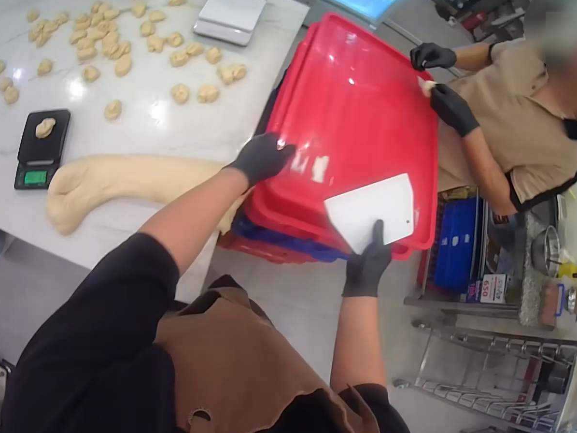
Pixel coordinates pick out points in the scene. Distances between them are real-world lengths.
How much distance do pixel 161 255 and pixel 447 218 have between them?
79.66 inches

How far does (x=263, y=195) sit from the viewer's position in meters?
0.573

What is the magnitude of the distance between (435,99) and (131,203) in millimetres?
745

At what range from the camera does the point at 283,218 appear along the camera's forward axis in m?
0.606

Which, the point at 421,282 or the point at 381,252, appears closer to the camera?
the point at 381,252

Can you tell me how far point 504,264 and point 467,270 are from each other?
1.175 feet

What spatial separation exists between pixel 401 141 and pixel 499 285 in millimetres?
1092

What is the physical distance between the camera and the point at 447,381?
1948 millimetres

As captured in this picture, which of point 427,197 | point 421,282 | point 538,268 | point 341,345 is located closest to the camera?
point 341,345

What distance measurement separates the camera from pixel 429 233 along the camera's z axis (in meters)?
0.652

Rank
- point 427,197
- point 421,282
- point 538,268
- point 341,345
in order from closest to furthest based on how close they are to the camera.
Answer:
point 341,345 → point 427,197 → point 538,268 → point 421,282

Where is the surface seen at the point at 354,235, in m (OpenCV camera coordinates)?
(0.129, 0.037, 0.577)

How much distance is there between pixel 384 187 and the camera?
582mm

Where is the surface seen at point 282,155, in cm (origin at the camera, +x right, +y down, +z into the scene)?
(-1.1, -11.6, 56.5)

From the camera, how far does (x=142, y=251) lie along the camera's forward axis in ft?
1.153

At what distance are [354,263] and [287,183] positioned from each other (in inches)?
7.92

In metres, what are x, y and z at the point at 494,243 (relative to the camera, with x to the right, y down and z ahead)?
(1.434, 0.167, 1.705)

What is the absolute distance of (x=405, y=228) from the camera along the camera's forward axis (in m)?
0.584

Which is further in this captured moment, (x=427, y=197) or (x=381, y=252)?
(x=427, y=197)

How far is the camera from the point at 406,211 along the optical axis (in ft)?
1.937

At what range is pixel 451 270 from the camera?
173.2 centimetres

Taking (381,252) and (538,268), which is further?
(538,268)

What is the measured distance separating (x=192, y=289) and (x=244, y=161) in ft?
0.912
